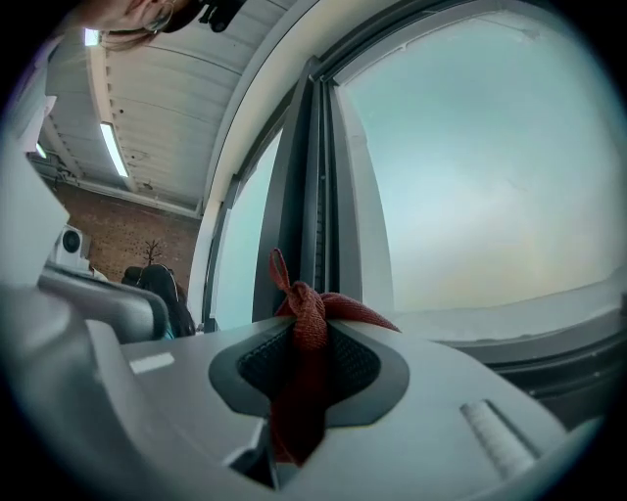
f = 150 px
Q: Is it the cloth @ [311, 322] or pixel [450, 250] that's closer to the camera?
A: Closer: the cloth @ [311, 322]
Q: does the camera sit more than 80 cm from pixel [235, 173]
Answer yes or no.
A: yes
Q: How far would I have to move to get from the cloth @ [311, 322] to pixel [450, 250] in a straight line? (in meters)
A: Close to 0.169 m.
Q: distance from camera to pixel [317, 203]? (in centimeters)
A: The depth is 20.0 cm.
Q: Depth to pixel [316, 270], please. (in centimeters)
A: 17.5 cm or so.
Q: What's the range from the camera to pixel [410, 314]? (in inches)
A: Approximately 6.0 in.
